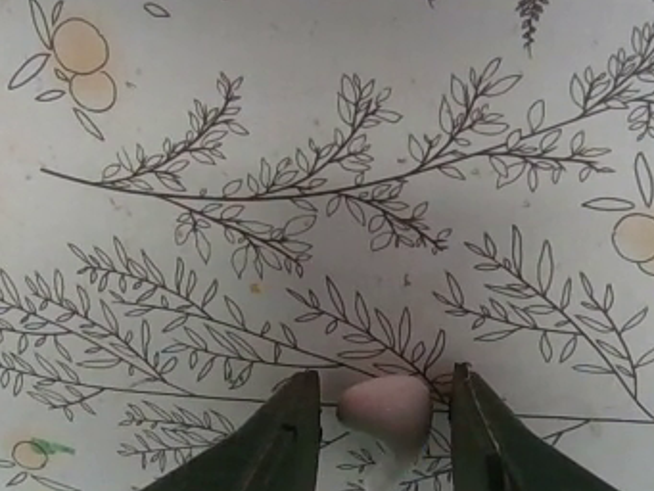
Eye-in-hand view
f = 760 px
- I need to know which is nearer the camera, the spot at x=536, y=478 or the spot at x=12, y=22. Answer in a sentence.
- Between the spot at x=536, y=478 and the spot at x=12, y=22, the one that comes first in depth is the spot at x=536, y=478.
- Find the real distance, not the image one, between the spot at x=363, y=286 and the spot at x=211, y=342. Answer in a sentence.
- The real-world distance between the spot at x=363, y=286 and the spot at x=211, y=342 is approximately 3.4cm.
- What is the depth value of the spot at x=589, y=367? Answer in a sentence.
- The estimated depth of the spot at x=589, y=367 from the camera is 14.2cm.
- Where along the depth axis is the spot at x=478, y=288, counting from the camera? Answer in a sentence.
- The camera is separated from the spot at x=478, y=288 by 14.1cm.
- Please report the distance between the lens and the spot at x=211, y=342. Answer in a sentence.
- From where the picture was taken, the spot at x=211, y=342 is about 15.6cm away.
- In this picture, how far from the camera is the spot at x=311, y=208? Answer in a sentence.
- The distance between the lens and the spot at x=311, y=208 is 14.2cm.
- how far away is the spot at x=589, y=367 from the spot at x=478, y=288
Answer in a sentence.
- The spot at x=478, y=288 and the spot at x=589, y=367 sit about 2.7cm from each other.
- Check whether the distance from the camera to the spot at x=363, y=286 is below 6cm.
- No.
